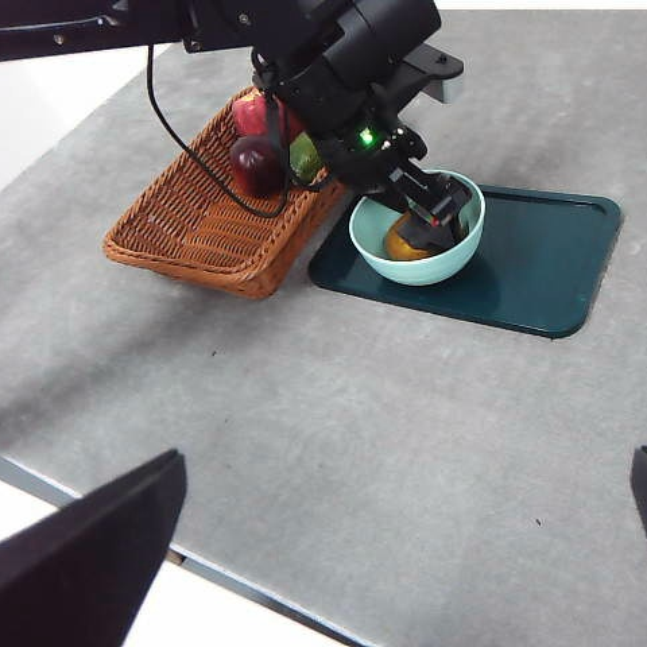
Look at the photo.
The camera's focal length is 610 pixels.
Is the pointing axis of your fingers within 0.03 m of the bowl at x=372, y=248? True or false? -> false
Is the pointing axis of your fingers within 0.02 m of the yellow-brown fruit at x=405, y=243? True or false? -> false
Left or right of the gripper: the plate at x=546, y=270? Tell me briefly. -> Right.
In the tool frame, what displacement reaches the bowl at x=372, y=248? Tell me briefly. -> Move 0.032 m left, 0.063 m down and 0.423 m forward.
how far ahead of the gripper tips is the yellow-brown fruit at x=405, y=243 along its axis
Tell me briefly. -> 0.416 m forward.
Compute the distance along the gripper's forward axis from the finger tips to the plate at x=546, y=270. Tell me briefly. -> Estimated 0.405 m.
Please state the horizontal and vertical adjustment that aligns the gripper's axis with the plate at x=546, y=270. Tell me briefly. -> Shift 0.120 m right and 0.077 m down.
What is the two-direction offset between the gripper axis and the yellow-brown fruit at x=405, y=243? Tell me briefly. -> Move 0.003 m left and 0.056 m down.
